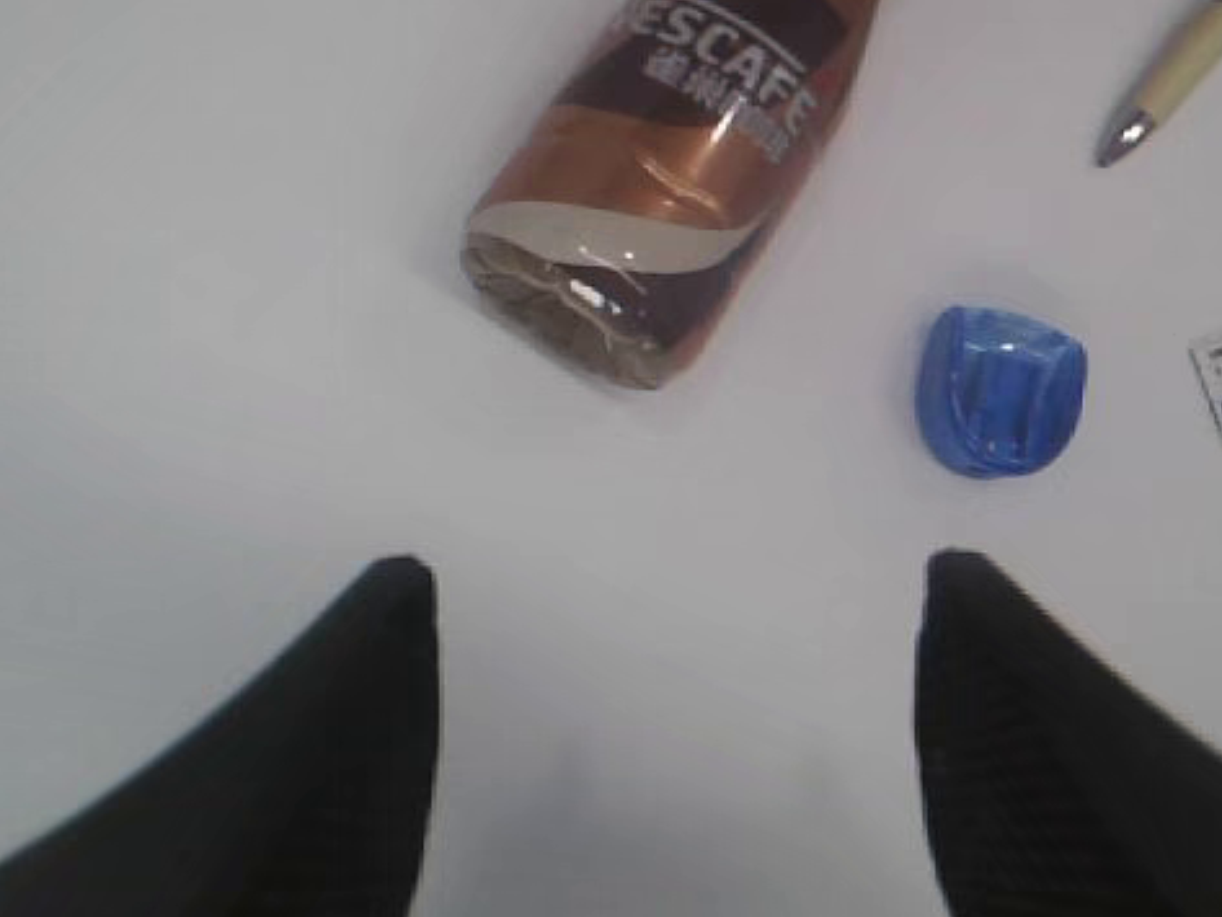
Hit the blue pencil sharpener seen at (1003,378) sideways toward the nearest side edge of the frame. Which way is that, right or left? Answer: right
A crop window starts centred on the image; to bring it closer to the blue pencil sharpener seen at (1003,378), should it slide left or right? Answer: right
